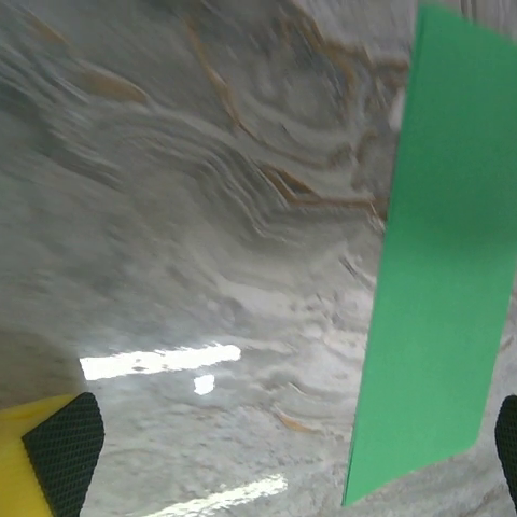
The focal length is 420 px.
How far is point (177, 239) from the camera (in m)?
0.103
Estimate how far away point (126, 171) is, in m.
0.092
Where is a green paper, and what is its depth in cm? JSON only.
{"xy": [481, 91], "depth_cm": 15.6}
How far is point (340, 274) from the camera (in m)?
0.139
